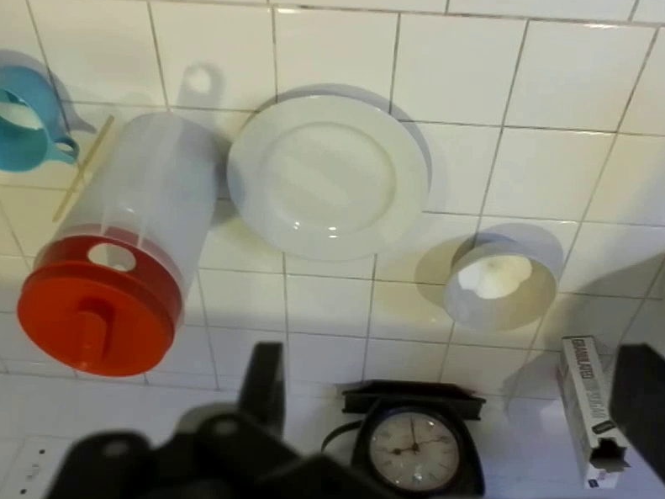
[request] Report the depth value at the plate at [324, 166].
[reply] 25.4 in
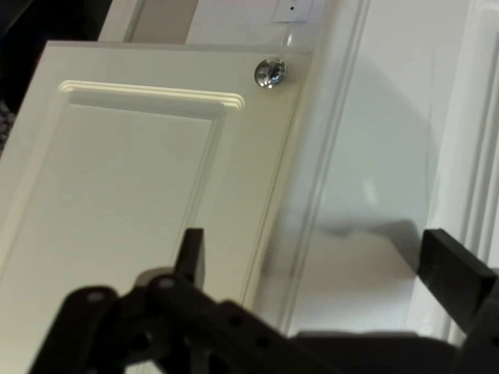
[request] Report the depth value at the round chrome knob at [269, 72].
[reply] 14.6 in
